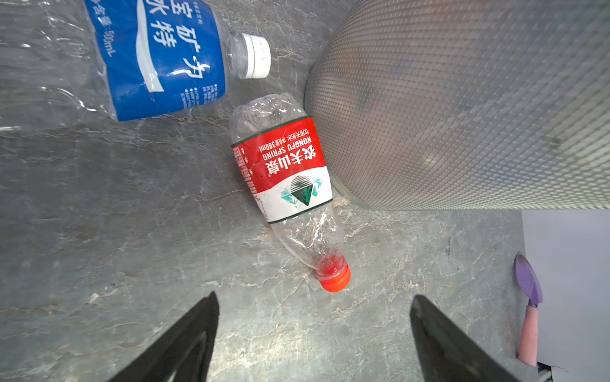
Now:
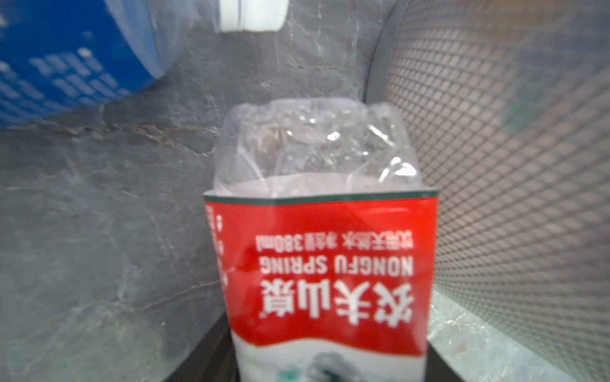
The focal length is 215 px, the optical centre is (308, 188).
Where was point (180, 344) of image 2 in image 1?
[228, 219]
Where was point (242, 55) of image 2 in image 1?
[246, 88]
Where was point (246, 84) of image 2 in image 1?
[249, 100]
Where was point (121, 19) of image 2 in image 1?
[225, 75]
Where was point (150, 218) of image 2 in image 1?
[212, 158]
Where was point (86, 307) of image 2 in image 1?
[187, 196]
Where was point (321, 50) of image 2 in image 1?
[280, 85]
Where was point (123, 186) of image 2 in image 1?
[200, 143]
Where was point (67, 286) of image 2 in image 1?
[179, 186]
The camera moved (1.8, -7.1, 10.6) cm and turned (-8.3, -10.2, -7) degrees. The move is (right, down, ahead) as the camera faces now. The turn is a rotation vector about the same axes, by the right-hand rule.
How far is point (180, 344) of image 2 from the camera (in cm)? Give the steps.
Same point in image 1: (228, 219)
Lens distortion: small, but non-square pixels can throw off triangulation
Depth by eye: about 9.1 cm
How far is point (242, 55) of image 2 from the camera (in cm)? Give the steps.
Same point in image 1: (246, 88)
Lens distortion: small, but non-square pixels can throw off triangulation
Depth by eye: about 9.5 cm
